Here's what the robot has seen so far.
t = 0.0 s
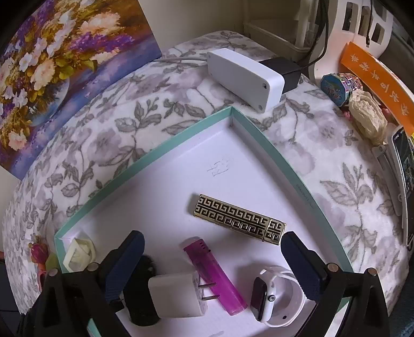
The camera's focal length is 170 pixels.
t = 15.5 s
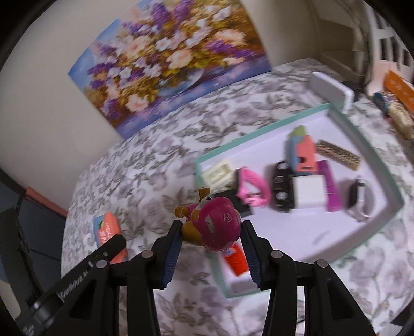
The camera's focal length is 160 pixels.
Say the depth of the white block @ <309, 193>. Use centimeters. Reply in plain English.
17.2 centimetres.
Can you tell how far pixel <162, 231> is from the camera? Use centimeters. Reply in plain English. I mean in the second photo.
The camera is 28.1 centimetres from pixel <162, 231>.
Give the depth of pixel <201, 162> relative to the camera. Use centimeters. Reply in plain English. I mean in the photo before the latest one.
17.3 centimetres from the camera.
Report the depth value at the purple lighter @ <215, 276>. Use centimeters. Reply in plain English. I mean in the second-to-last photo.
Around 11.9 centimetres.
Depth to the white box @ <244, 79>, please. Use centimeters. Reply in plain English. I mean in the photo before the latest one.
Estimated at 17.2 centimetres.
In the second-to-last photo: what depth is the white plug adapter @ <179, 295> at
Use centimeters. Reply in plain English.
10.1 centimetres or so.
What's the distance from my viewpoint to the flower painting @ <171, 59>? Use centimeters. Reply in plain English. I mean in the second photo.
34.8 centimetres from the camera.
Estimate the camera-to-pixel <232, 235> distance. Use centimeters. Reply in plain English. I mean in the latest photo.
Its depth is about 10.2 centimetres.
